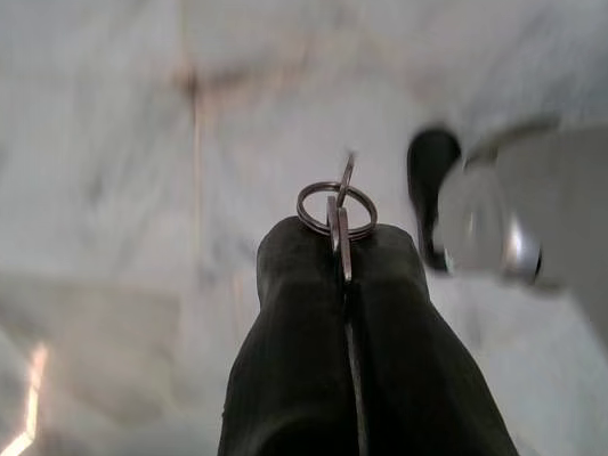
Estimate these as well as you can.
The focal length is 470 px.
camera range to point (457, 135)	0.568 m
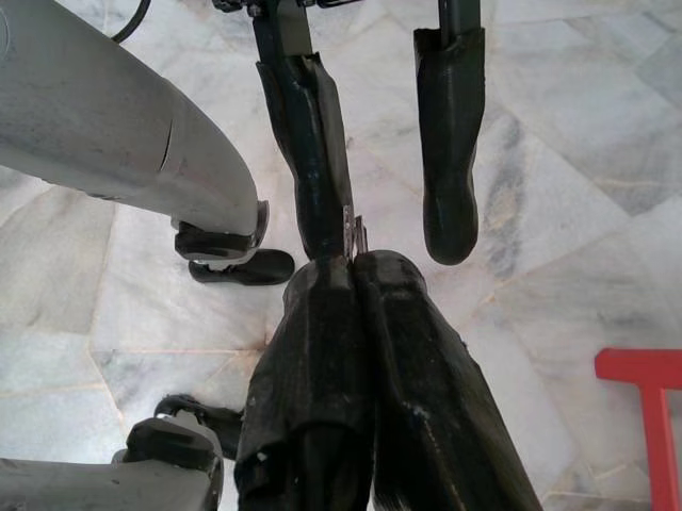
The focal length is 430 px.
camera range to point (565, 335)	0.762 m
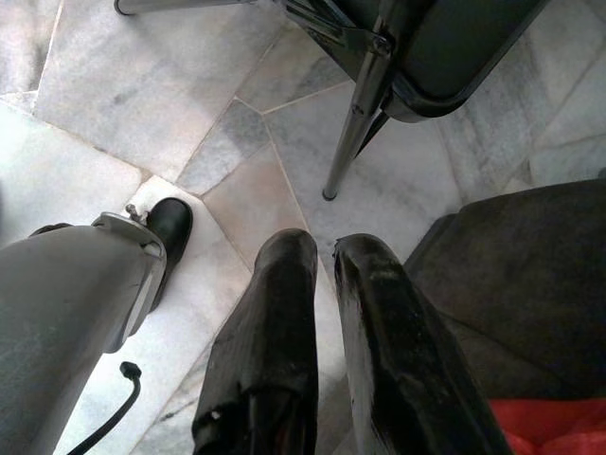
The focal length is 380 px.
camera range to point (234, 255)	0.651 m
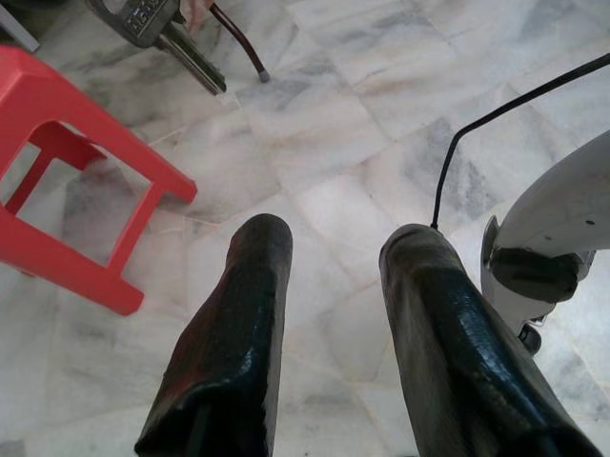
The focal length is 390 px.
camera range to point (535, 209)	0.322 m
